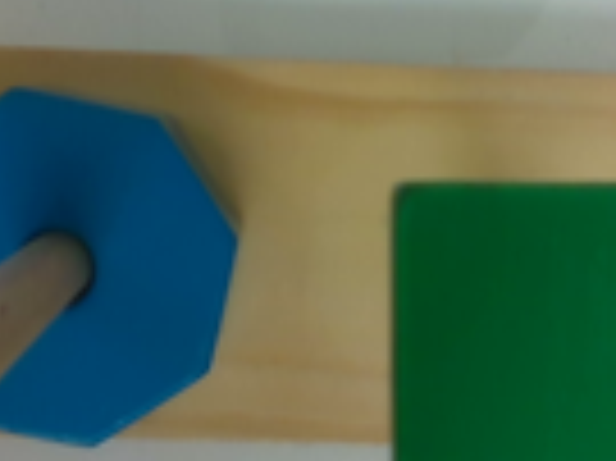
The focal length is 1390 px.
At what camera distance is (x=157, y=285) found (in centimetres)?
28.1

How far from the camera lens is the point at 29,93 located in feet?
0.909

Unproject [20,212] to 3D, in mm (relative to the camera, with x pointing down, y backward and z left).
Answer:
(-4, -279, 57)

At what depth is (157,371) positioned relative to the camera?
282 millimetres

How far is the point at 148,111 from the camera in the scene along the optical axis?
0.308m

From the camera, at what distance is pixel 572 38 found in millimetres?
326

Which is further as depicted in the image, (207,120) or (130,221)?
(207,120)

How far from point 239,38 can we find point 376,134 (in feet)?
0.141

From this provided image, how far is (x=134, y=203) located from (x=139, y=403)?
0.040m

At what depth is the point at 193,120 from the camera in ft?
1.008

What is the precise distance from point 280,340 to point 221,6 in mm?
79

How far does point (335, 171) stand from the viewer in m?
0.308

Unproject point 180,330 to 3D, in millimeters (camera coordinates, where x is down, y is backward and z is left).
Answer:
(20, -282, 26)

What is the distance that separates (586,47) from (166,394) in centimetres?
12.8

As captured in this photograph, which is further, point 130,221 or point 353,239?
point 353,239

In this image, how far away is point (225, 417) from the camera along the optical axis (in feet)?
1.025

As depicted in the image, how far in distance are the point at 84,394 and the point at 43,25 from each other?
3.64 inches

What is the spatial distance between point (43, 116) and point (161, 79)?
38 mm

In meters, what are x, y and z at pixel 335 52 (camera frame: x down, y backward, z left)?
(-0.042, -0.326, -0.006)

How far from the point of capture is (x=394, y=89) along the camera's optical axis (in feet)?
1.007
